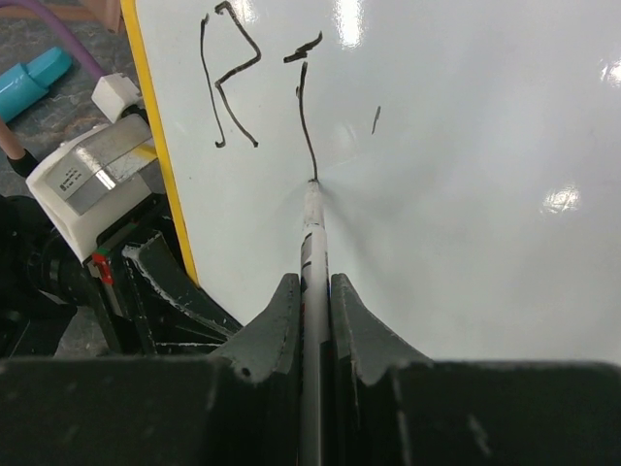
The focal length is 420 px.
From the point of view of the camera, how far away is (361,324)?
95 mm

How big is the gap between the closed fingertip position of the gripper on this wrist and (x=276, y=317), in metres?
0.051

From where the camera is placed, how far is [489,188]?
0.156 m

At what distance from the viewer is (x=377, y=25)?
138mm

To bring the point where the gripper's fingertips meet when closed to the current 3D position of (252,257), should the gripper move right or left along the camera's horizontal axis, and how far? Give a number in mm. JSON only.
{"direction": "left", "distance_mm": 34}

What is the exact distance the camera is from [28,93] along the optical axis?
395 millimetres

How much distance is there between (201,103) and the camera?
0.178m

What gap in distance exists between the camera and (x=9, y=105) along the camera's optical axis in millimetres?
394

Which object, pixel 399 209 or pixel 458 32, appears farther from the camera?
pixel 399 209

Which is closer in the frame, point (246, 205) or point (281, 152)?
point (281, 152)

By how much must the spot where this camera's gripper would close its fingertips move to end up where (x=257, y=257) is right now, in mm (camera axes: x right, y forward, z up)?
(-31, 71, 5)

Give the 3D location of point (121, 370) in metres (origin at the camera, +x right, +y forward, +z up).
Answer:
(-0.015, 0.033, -0.011)

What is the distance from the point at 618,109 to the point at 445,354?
13.6 centimetres

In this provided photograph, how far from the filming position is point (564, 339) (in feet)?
0.598

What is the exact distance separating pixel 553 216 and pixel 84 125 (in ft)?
1.320

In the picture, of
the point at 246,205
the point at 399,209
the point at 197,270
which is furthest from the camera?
the point at 197,270

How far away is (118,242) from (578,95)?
211 mm

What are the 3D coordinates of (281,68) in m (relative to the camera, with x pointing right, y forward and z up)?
(-0.011, 0.158, 0.062)

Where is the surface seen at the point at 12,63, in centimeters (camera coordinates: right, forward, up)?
(-30.0, 42.8, 17.1)

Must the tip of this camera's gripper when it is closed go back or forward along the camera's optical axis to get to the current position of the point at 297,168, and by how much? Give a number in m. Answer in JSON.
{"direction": "forward", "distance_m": 0.031}

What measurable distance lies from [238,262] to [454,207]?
0.118 meters

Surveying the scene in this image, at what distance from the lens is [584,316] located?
0.566 ft

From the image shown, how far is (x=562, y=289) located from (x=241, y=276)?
15.6cm

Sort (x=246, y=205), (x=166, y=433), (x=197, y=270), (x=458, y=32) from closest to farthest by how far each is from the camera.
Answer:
(x=166, y=433) → (x=458, y=32) → (x=246, y=205) → (x=197, y=270)

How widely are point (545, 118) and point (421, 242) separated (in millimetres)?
68

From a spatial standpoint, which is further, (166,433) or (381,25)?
(381,25)

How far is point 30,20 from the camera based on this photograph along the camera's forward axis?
435mm
